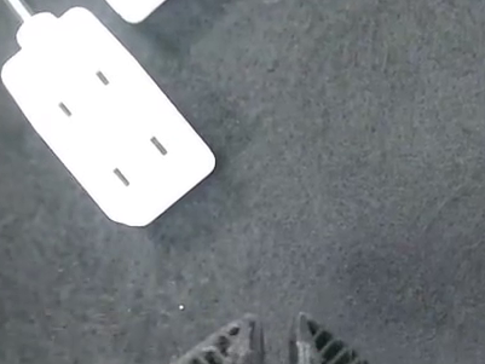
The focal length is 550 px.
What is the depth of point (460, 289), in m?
0.158
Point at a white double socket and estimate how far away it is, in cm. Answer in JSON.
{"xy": [105, 117], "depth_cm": 13.8}
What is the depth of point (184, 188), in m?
0.140
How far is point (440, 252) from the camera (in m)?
0.157
